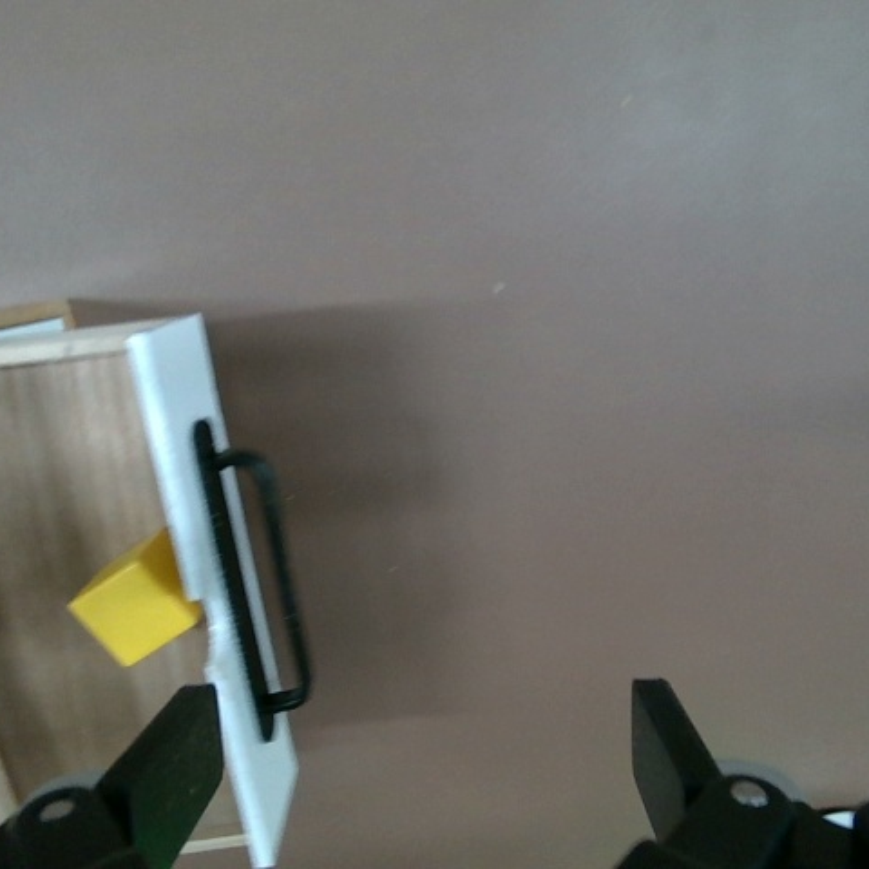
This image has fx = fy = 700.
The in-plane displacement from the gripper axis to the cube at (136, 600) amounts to 6.9 in to the left and 2.3 in down.
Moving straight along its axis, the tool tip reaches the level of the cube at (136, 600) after 8.8 in.
